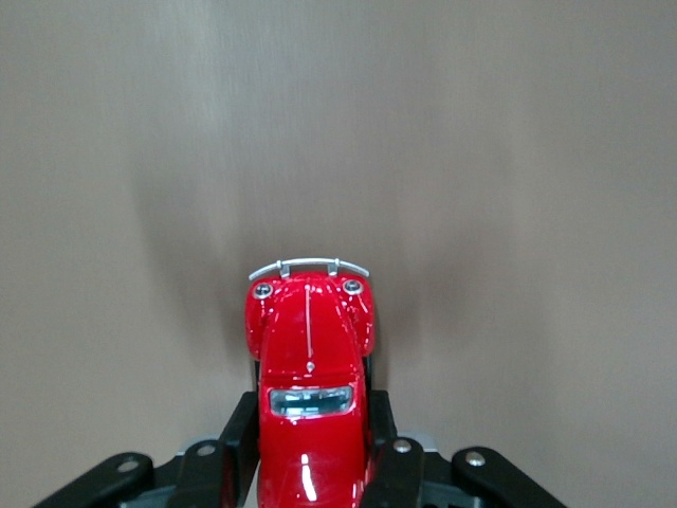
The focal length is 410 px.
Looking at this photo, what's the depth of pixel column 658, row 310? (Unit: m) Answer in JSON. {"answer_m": 0.163}
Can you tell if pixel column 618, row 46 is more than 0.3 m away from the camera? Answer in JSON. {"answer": false}
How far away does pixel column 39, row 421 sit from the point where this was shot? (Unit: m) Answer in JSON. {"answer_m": 0.155}
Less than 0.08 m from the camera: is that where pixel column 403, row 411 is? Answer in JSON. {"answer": false}
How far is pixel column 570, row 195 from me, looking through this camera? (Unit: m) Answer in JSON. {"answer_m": 0.155}
